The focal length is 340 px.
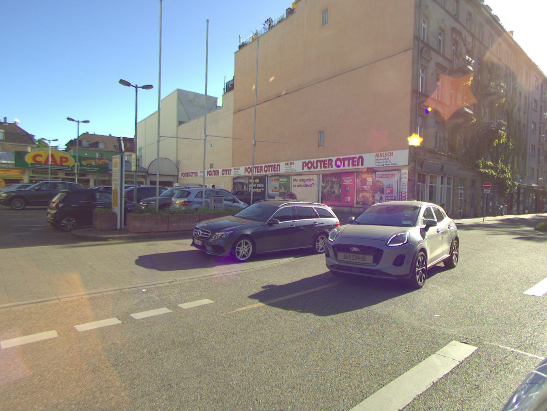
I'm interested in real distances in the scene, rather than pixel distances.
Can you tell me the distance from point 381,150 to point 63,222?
65.3 ft

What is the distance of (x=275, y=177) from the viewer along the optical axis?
34.5 metres

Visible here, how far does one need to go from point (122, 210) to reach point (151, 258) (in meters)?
3.94

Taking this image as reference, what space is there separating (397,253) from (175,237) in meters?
7.57

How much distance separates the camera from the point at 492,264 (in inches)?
323

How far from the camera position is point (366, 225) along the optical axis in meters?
6.61

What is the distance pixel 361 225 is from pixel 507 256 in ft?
17.6

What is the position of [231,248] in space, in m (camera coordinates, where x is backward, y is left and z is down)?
(-8.43, 1.03, 1.04)

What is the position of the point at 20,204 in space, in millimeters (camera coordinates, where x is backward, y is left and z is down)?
(-18968, 14251, -27)

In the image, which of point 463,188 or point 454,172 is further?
point 463,188

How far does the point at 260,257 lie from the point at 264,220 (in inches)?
37.3

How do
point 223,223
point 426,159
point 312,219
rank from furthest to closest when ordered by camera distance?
point 426,159
point 312,219
point 223,223

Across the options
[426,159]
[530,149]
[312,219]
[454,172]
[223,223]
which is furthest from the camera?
[530,149]

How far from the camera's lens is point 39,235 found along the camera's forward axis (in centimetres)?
1054

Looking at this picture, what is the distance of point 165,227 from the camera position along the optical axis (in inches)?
458

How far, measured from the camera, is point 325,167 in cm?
2869

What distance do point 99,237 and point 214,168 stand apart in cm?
3739

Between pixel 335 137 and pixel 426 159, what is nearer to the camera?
pixel 426 159

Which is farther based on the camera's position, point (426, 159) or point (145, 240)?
point (426, 159)

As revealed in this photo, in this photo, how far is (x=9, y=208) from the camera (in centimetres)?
1954

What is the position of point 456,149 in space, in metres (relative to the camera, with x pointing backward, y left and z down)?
(-27.10, -14.59, -4.32)

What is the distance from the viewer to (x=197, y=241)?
8.63 meters

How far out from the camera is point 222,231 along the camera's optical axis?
8.40m
